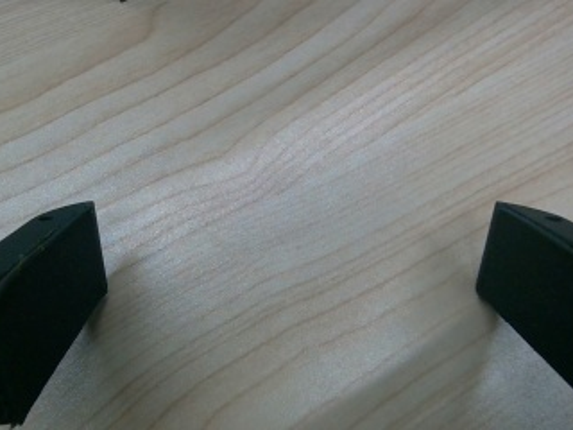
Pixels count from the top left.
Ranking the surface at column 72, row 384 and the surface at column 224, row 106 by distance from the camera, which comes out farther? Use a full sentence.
Ranking the surface at column 72, row 384 and the surface at column 224, row 106 by depth, the farther comes out as the surface at column 224, row 106.
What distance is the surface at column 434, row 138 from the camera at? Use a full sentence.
The camera is separated from the surface at column 434, row 138 by 8.5 cm.
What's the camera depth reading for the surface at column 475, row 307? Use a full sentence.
The range from the camera to the surface at column 475, row 307 is 7.2 cm.
